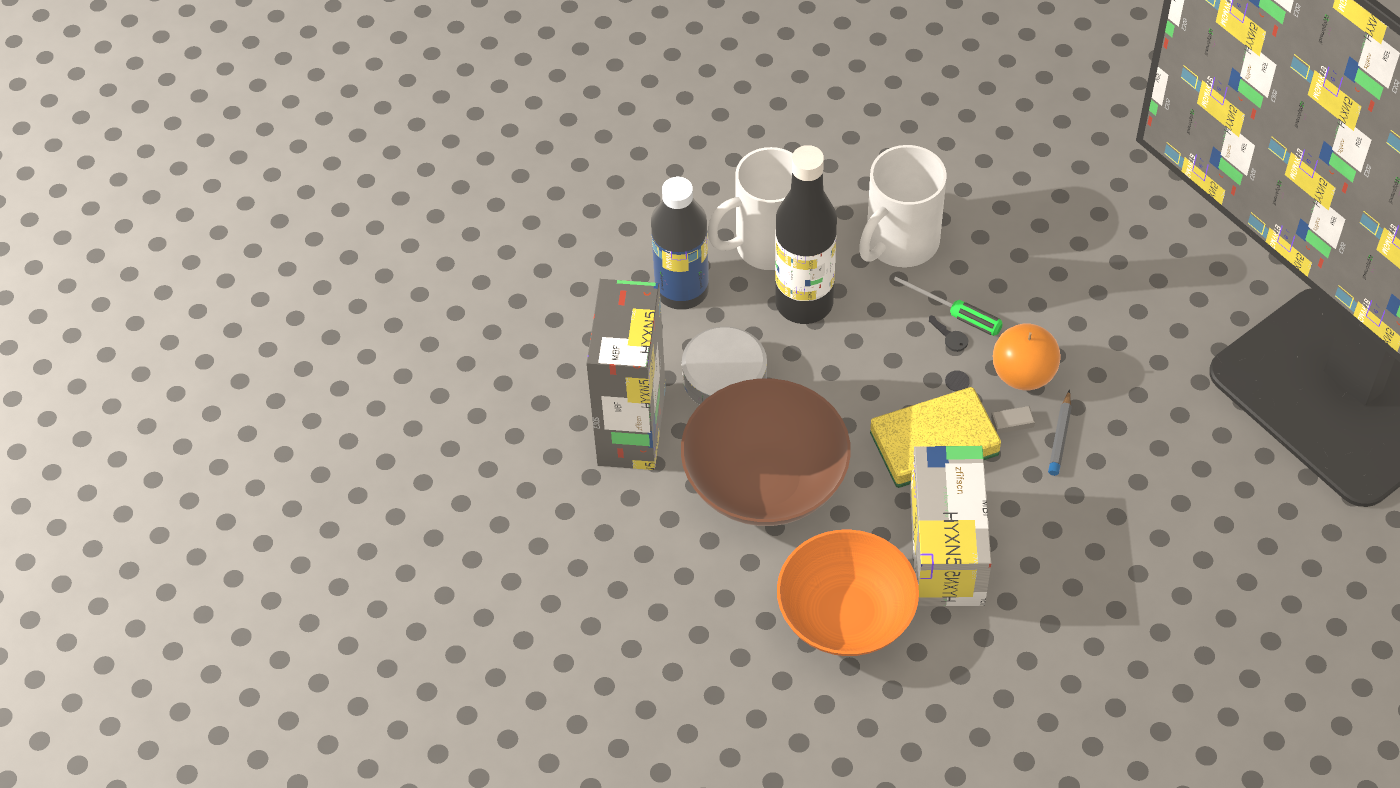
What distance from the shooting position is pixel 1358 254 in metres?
2.233

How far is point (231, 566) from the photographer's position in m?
2.318

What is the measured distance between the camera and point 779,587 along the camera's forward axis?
2.245m

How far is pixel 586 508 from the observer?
92.36 inches

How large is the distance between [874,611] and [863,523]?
0.099 metres

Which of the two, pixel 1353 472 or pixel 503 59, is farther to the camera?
pixel 503 59

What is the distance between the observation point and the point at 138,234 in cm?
254.4

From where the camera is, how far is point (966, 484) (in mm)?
2256

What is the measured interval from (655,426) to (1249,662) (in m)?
0.603

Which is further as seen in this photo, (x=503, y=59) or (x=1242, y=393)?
(x=503, y=59)

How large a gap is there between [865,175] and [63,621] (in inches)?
37.09

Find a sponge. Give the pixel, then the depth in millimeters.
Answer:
(933, 429), 2358 millimeters

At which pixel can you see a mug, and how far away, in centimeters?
(756, 206), 241.7 centimeters

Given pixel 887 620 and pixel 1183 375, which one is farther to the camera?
pixel 1183 375

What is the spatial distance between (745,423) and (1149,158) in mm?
553

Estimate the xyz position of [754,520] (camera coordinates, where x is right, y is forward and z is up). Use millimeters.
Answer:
(51, 2270, -119)

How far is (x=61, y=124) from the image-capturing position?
8.630 feet

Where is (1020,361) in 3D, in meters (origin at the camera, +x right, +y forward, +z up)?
(0.314, 2.365, 0.032)

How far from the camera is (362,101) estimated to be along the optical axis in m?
2.639
